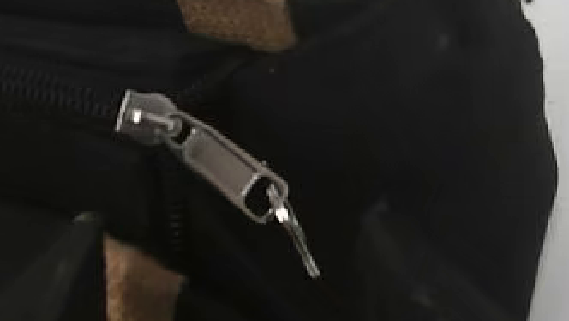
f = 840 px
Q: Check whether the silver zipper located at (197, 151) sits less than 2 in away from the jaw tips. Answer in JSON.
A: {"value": true}
